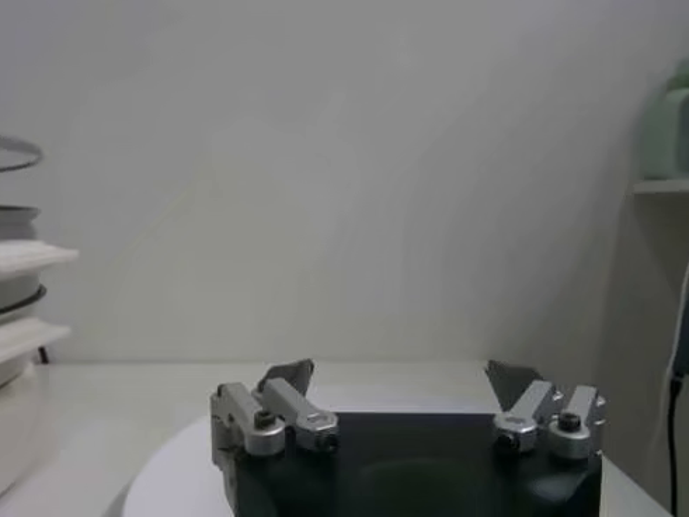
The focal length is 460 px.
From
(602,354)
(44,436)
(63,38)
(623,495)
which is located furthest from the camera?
(602,354)

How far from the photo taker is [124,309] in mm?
661

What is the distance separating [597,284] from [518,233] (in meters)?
0.16

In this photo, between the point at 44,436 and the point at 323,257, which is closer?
the point at 44,436

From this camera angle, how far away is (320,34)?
63.0cm

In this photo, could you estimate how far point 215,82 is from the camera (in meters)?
0.63

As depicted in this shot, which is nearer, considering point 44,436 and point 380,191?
point 44,436

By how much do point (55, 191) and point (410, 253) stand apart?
19.30 inches

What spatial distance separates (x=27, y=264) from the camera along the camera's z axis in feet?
1.08

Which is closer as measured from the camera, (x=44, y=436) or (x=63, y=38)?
(x=44, y=436)

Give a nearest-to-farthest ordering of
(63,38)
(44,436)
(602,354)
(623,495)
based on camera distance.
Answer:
(623,495), (44,436), (63,38), (602,354)

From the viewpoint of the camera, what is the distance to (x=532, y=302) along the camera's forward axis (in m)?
0.69

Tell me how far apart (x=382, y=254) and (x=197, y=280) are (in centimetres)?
26.4

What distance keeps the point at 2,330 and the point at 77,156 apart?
1.194 ft

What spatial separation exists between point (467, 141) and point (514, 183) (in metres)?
0.10

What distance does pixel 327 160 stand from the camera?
25.64 inches

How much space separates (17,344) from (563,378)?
2.310 feet

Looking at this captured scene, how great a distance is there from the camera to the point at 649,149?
0.67m

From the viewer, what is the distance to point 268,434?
14.1 centimetres

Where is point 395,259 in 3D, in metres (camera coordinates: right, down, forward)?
(0.075, 0.001, 0.673)

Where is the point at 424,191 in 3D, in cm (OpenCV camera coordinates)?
(11.7, -9.7, 66.4)

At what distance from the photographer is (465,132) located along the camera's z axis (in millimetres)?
656

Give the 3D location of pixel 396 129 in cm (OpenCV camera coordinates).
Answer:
(7.5, -18.3, 65.1)
